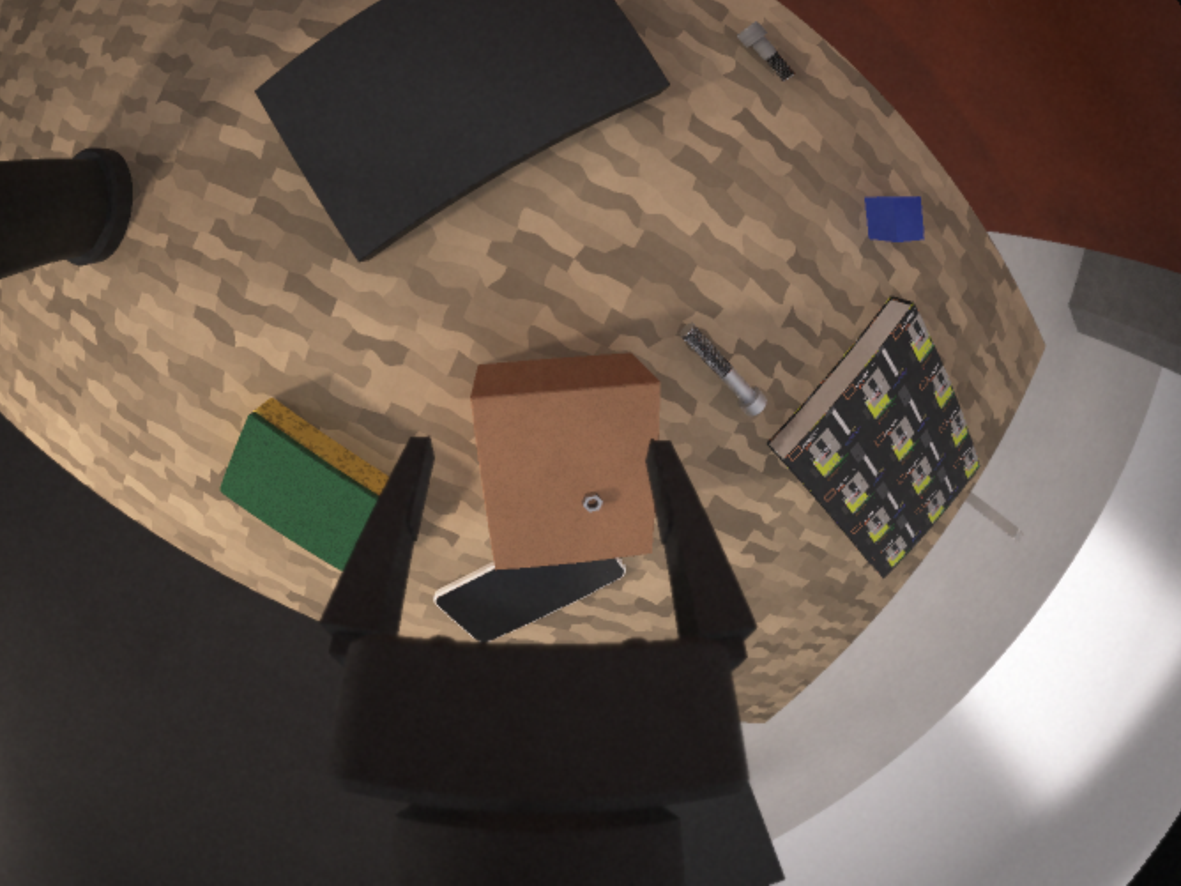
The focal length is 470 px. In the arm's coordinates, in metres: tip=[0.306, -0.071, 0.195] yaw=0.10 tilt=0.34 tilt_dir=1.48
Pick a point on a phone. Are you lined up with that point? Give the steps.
Phone: at (520, 595)
Spot straight below the gripper: (524, 336)
Error right in the picture ≈ -0.004 m
Error up in the picture ≈ -0.201 m
Picture right, in the arm's axes = (cos(yaw), sin(yaw)) = (cos(0.10), sin(0.10)) = (0.995, 0.100)
Picture up, in the arm's axes = (-sin(yaw), cos(yaw)) = (-0.100, 0.995)
Move = error right × picture right + error up × picture up = -0.004 × (0.995, 0.100) + (-0.201) × (-0.100, 0.995) = (0.016, -0.200) m
New position = tip + move = (0.306, -0.071) + (0.016, -0.200) = (0.322, -0.271) m
Distance to move = √(0.016² + (-0.200)²) = 0.201 m
Lined up (within 0.02 m)? 0.201 ≥ 0.02, so no
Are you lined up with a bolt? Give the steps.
Bolt: at (725, 372)
Spot straight below the gripper: (524, 336)
Error right in the picture ≈ 0.128 m
Error up in the picture ≈ -0.018 m
Picture right, in the arm's axes = (cos(yaw), sin(yaw)) = (cos(0.10), sin(0.10)) = (0.995, 0.100)
Picture up, in the arm's axes = (-sin(yaw), cos(yaw)) = (-0.100, 0.995)
Move = error right × picture right + error up × picture up = 0.128 × (0.995, 0.100) + (-0.018) × (-0.100, 0.995) = (0.129, -0.005) m
New position = tip + move = (0.306, -0.071) + (0.129, -0.005) = (0.435, -0.076) m
Distance to move = √(0.129² + (-0.005)²) = 0.129 m
Lined up (within 0.02 m)? 0.129 ≥ 0.02, so no
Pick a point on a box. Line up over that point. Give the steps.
Box: at (566, 457)
Spot straight below the gripper: (524, 336)
Error right in the picture ≈ 0.020 m
Error up in the picture ≈ -0.051 m
Picture right, in the arm's axes = (cos(yaw), sin(yaw)) = (cos(0.10), sin(0.10)) = (0.995, 0.100)
Picture up, in the arm's axes = (-sin(yaw), cos(yaw)) = (-0.100, 0.995)
Move = error right × picture right + error up × picture up = 0.020 × (0.995, 0.100) + (-0.051) × (-0.100, 0.995) = (0.025, -0.049) m
New position = tip + move = (0.306, -0.071) + (0.025, -0.049) = (0.331, -0.120) m
Distance to move = √(0.025² + (-0.049)²) = 0.055 m
Lined up before moving (within 0.02 m)? 0.055 ≥ 0.02, so no
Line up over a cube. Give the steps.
Cube: at (895, 218)
Spot straight below the gripper: (524, 336)
Error right in the picture ≈ 0.245 m
Error up in the picture ≈ 0.100 m
Picture right, in the arm's axes = (cos(yaw), sin(yaw)) = (cos(0.10), sin(0.10)) = (0.995, 0.100)
Picture up, in the arm's axes = (-sin(yaw), cos(yaw)) = (-0.100, 0.995)
Move = error right × picture right + error up × picture up = 0.245 × (0.995, 0.100) + 0.100 × (-0.100, 0.995) = (0.234, 0.124) m
New position = tip + move = (0.306, -0.071) + (0.234, 0.124) = (0.540, 0.053) m
Distance to move = √(0.234² + 0.124²) = 0.265 m
Lined up before moving (within 0.02 m)? 0.265 ≥ 0.02, so no
